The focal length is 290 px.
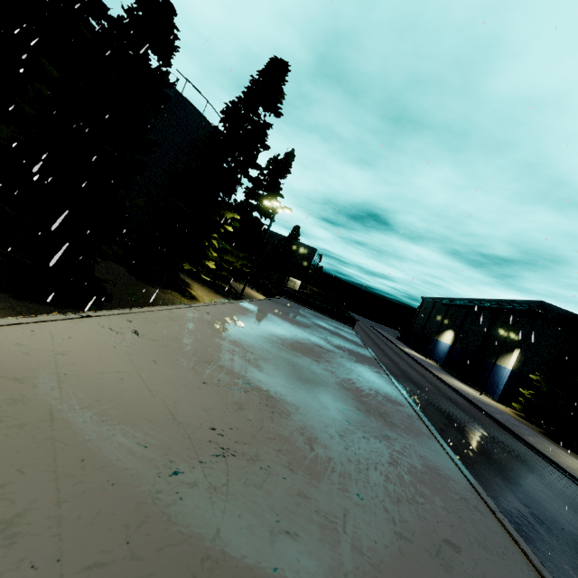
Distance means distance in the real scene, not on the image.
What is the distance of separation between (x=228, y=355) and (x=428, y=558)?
4.74 ft

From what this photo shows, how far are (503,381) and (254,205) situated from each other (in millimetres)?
43293

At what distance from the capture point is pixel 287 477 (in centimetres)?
103

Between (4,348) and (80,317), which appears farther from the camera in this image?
(80,317)

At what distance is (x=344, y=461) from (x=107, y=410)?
38.8 inches

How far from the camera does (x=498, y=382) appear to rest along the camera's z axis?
44.1m

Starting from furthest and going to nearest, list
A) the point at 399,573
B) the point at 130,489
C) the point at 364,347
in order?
the point at 364,347
the point at 399,573
the point at 130,489

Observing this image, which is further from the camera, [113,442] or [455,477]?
[455,477]

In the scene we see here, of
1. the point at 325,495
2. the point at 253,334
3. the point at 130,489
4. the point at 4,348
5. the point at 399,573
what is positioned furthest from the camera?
the point at 253,334

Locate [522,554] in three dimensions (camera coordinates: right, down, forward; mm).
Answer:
(933, 1063, 1155)

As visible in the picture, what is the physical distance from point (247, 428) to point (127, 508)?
0.58 m

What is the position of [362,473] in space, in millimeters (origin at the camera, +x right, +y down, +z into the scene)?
(319, 801, 1254)

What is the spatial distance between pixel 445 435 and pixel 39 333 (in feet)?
68.3

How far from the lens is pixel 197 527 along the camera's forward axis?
716 millimetres

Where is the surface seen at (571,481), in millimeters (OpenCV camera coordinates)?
(18112, 12374, 18547)

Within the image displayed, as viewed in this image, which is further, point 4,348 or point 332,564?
point 4,348

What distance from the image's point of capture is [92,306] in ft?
38.4

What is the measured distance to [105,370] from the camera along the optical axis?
1.22 metres

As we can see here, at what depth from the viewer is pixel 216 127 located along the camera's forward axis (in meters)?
20.4

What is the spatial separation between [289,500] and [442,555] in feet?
1.83

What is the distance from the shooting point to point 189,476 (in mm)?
859

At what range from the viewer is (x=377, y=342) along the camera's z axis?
57.7 metres

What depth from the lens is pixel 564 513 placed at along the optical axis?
519 inches
